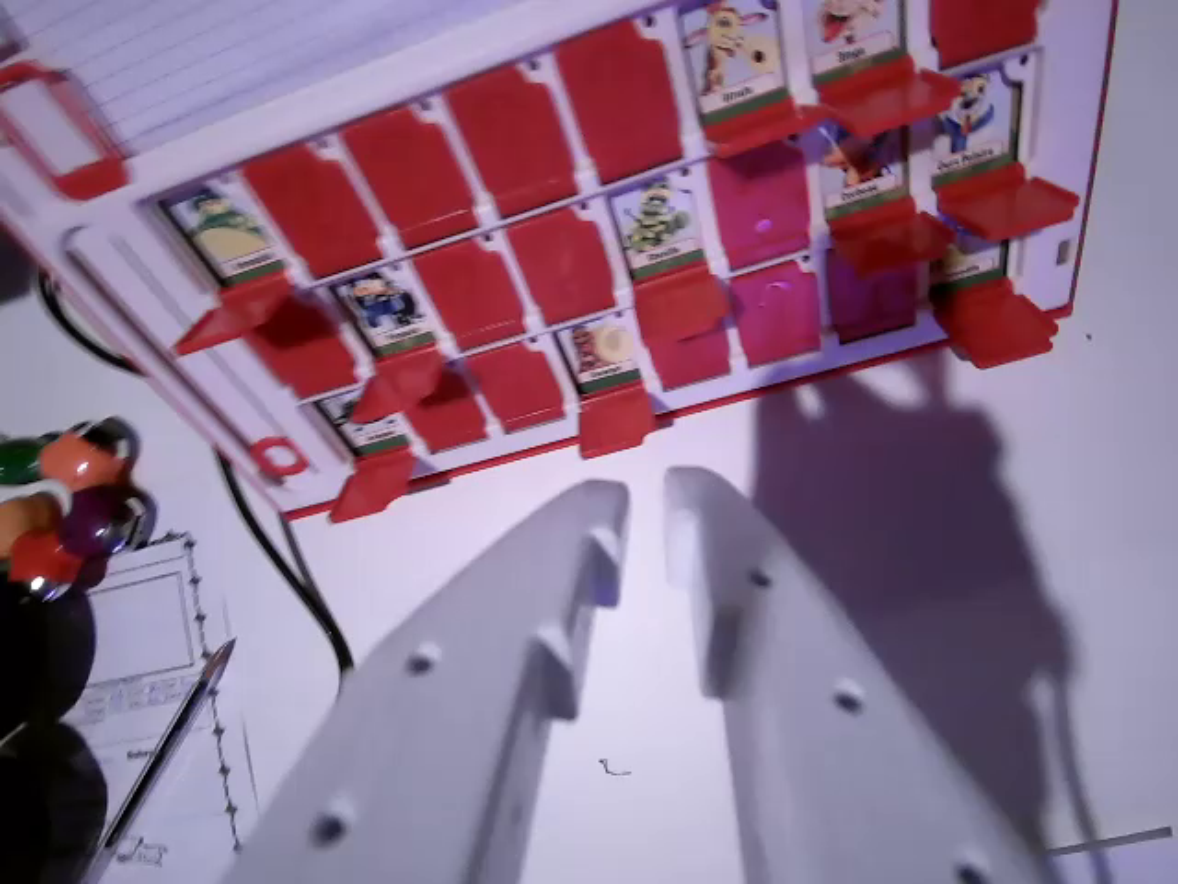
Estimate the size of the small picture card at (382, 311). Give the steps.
Actual size: about 2.6 cm
Endpoints: (354, 322), (422, 298)
Size in pixels = sqrt((422 - 354)^2 + (322 - 298)^2) = 72 px
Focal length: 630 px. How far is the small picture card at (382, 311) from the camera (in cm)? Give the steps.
Distance = focal length * actual size / size in pixels = 630 * 2.6 / 72 = 22.8 cm
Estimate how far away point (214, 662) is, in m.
0.275
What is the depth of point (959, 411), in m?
0.230
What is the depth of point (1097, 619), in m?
0.217
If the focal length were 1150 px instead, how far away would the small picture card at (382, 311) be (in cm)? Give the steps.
Distance = focal length * actual size / size in pixels = 1150 * 2.6 / 72 = 41.5 cm
